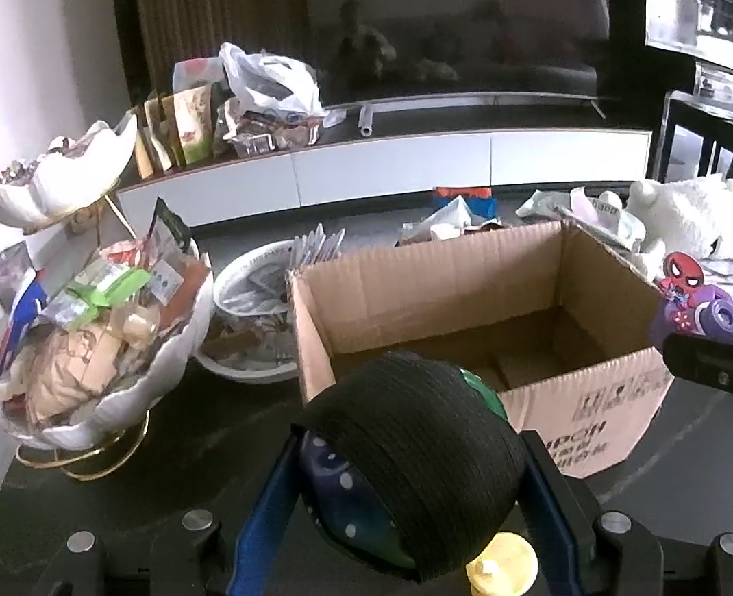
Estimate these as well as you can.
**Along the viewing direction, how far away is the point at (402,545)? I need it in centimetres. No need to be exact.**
It's roughly 8 cm from the lens.

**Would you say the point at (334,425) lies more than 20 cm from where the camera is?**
No

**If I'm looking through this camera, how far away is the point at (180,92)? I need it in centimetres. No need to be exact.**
Looks like 121 cm.

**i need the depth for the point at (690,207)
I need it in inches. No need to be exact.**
Depth: 16 in.

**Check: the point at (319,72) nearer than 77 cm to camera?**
No

